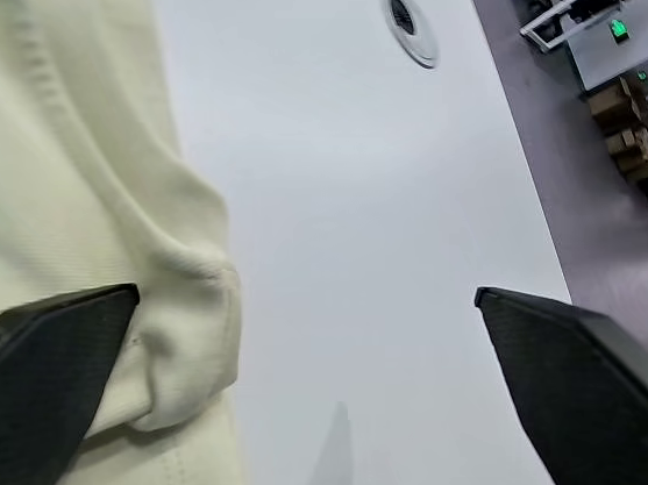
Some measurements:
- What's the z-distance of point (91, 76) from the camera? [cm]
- 10.7 cm
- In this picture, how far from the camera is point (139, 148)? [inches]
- 4.3 in
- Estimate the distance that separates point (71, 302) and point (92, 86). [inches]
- 2.8 in
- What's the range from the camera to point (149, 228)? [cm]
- 9.8 cm
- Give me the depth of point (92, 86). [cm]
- 10.7 cm
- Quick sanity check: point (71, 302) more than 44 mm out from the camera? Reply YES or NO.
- YES
